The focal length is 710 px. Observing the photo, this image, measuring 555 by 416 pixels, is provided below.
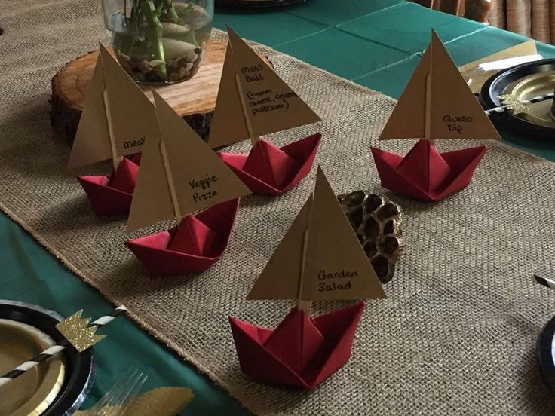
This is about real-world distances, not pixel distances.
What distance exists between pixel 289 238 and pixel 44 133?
0.68m

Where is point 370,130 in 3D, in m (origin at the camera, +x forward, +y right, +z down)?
(1.14, 0.15, -0.12)

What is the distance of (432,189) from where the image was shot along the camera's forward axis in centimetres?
95

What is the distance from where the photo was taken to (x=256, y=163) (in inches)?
38.1

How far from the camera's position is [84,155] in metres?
0.92

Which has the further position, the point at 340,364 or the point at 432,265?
the point at 432,265

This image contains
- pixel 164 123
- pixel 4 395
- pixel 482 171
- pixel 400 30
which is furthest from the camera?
pixel 400 30

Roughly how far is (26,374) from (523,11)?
7.38ft

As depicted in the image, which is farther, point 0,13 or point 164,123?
point 0,13

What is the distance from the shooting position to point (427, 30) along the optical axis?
1.49m

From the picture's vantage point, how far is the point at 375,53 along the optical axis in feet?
4.58

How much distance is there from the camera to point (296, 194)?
984mm

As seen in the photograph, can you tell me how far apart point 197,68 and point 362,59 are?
0.34 m

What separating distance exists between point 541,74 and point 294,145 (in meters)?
0.49

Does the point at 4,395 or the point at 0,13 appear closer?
the point at 4,395

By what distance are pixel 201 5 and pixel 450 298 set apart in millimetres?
692

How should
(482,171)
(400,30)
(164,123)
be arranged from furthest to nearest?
(400,30) > (482,171) > (164,123)

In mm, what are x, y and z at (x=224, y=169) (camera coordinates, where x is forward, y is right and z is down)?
(777, -58, -41)

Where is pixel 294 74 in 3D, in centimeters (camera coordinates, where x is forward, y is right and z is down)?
(132, 3, -25)

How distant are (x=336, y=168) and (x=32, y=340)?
0.52 metres

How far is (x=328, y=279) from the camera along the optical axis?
0.62m

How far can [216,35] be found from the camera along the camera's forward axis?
1455 millimetres

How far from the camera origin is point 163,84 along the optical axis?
1.18m
